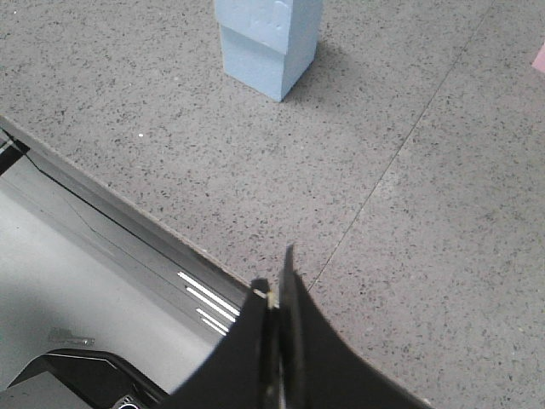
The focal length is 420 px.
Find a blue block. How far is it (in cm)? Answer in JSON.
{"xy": [269, 36], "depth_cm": 29.9}
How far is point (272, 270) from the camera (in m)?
0.294
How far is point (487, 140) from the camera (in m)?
0.354
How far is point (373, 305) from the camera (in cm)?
28.8
